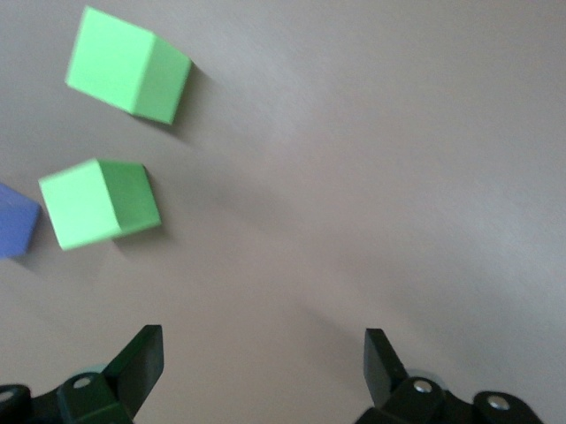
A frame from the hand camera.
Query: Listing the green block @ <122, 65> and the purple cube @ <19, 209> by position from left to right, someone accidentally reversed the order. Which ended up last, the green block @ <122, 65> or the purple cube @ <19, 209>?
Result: The purple cube.
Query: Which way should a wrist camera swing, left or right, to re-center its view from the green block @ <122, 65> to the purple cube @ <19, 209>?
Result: Left.
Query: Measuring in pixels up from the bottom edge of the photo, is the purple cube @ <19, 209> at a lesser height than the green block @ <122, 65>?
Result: Yes.
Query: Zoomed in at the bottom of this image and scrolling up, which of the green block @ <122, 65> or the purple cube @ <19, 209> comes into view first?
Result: The purple cube.
